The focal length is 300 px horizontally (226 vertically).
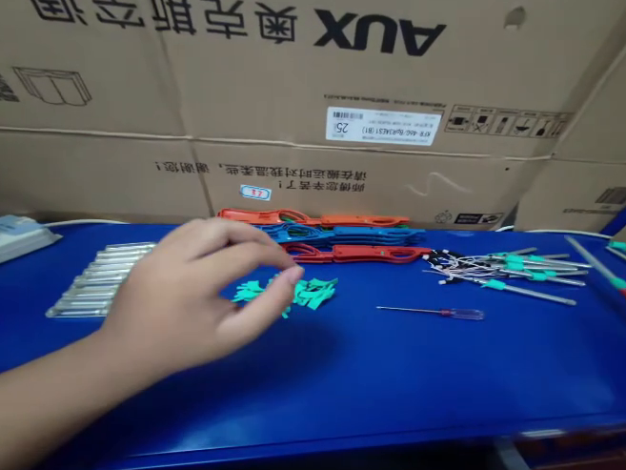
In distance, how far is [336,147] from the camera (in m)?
0.427

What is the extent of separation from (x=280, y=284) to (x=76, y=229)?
17.49 inches

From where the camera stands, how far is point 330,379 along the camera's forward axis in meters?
0.263

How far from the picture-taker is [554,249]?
0.546 m

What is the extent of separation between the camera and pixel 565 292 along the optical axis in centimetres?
37.6

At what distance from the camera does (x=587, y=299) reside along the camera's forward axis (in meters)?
0.368

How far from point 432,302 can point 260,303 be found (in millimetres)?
254

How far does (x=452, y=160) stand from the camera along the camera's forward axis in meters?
0.435

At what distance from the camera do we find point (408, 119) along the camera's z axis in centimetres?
39.8

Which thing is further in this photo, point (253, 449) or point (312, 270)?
point (312, 270)

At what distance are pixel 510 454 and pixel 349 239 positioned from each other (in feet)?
1.363

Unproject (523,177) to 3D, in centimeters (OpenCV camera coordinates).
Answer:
(34.0, -12.2, 47.6)

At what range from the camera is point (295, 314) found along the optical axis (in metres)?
0.339

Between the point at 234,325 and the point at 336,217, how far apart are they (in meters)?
0.355

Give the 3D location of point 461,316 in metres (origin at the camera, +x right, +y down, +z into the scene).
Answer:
(0.175, 0.127, 0.330)

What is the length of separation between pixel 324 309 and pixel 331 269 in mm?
86

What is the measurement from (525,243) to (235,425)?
1.965 feet

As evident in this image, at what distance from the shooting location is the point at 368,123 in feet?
1.311

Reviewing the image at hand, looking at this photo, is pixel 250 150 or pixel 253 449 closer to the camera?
pixel 253 449

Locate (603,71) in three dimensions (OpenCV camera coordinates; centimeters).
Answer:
(35.4, -26.1, 36.9)
